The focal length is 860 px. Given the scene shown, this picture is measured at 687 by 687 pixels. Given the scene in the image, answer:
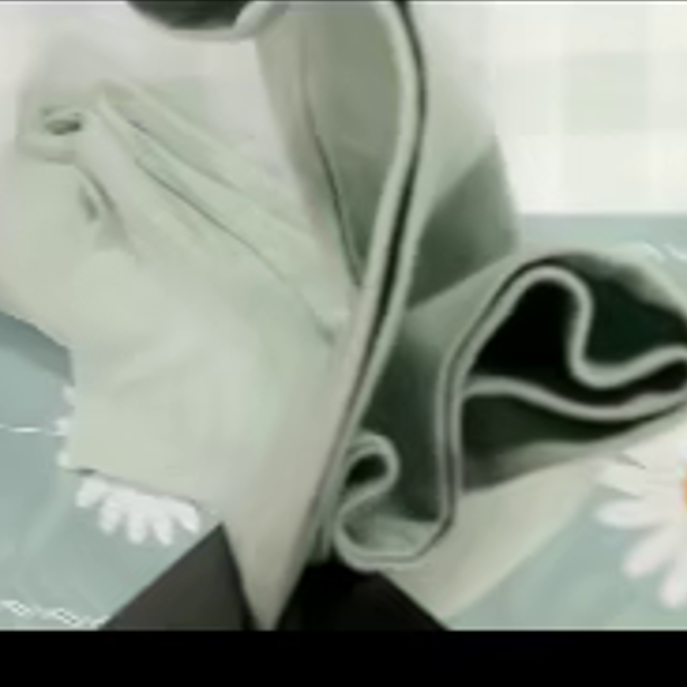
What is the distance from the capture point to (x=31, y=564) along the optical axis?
1.712 feet

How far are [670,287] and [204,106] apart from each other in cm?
27.0

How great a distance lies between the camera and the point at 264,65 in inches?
19.11

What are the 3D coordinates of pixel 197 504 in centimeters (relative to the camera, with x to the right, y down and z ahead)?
(-8.6, 9.5, 49.7)

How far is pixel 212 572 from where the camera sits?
0.490 feet

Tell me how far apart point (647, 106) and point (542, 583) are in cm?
24.7

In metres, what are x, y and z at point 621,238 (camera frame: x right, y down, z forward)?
(0.139, -0.053, 0.452)

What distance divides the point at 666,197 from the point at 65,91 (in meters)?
0.346

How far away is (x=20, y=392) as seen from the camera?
1.720 feet

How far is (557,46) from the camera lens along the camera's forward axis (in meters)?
0.457

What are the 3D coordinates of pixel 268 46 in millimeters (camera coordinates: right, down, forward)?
(-42, -166, 483)

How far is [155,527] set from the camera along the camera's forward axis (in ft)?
1.655

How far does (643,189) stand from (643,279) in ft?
0.147

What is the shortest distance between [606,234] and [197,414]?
0.239 meters

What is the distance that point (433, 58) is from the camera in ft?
1.540

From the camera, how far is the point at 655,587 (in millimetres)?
446

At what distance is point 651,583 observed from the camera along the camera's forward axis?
0.446m

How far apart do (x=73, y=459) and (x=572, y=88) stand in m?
0.350
